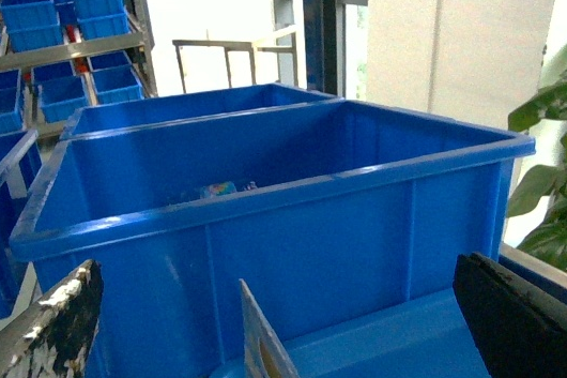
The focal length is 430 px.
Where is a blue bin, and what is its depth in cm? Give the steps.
Position in the image: (368, 202)
Endpoints: (42, 286), (531, 138)
Size in pixels = √((531 - 42)² + (286 - 138)²) = 511 px
True size ≈ 45.4 cm
Depth = focal length · true size / size in pixels = 430 · 45.4 / 511 = 38.2 cm
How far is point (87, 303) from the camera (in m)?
0.090
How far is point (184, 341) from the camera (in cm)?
36.1
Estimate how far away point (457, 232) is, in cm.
42.7
